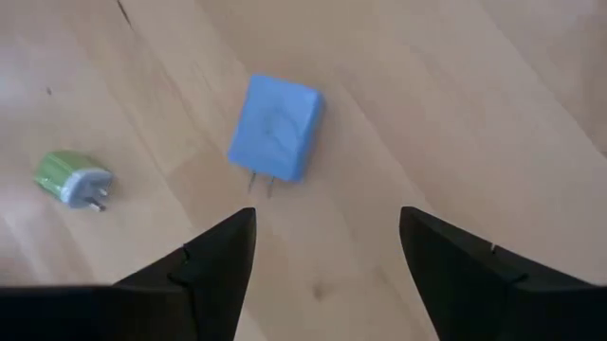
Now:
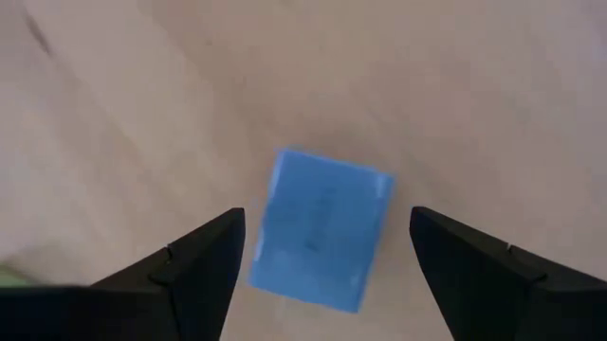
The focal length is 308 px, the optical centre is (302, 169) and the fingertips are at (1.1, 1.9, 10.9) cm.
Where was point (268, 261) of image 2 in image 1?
[241, 144]
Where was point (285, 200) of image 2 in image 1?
[255, 105]
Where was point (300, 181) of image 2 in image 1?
[264, 93]
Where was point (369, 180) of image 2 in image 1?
[307, 94]
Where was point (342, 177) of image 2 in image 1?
[290, 92]
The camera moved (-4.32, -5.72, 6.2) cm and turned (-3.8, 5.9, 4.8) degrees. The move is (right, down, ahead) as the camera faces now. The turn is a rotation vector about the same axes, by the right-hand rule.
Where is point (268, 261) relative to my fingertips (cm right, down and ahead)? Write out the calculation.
In image 1: (241, 144)
Lens distortion: small
Corrected for the turn = (241, 144) rotated by (3.8, -5.9, -4.8) degrees = (204, 129)
Disparity in y = 129 - 261 = -132 px
Pixels from centre = 129 - 169 = -40 px
Depth = (focal length × move down - pixels from centre × move ahead) / disparity = (308 × (-5.72) - (-40) × 6.2) / (-132) = (-1761.76 - (-248)) / (-132) = -1513.76 / (-132) = 11.5 cm
Right of the camera = (x - centre x) × depth / focal length = (268 - 302) × 11.5 / 308 = -1.3 cm
Down from the camera = (y - centre y) × depth / focal length = (261 - 169) × 11.5 / 308 = 3.4 cm
Offset = (right, down, depth) - fingertips = (-1.3, 3.4, 11.5) - (1.1, 1.9, 10.9) = (-2.4, 1.5, 0.6) cm
If I closed now, would that point be between the fingertips? maybe
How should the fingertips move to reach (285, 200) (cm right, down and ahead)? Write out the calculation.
In image 1: (255, 105)
Lens distortion: small
Corrected for the turn = (255, 105) rotated by (3.8, -5.9, -4.8) degrees = (215, 87)
Disparity in y = 87 - 200 = -113 px
Pixels from centre = 87 - 169 = -82 px
Depth = (focal length × move down - pixels from centre × move ahead) / disparity = (308 × (-5.72) - (-82) × 6.2) / (-113) = (-1761.76 - (-508.4)) / (-113) = -1253.36 / (-113) = 11.1 cm
Right of the camera = (x - centre x) × depth / focal length = (285 - 302) × 11.1 / 308 = -0.6 cm
Down from the camera = (y - centre y) × depth / focal length = (200 - 169) × 11.1 / 308 = 1.1 cm
Offset = (right, down, depth) - fingertips = (-0.6, 1.1, 11.1) - (1.1, 1.9, 10.9) = (-1.7, -0.8, 0.2) cm
If I closed now, would that point be between the fingertips? yes
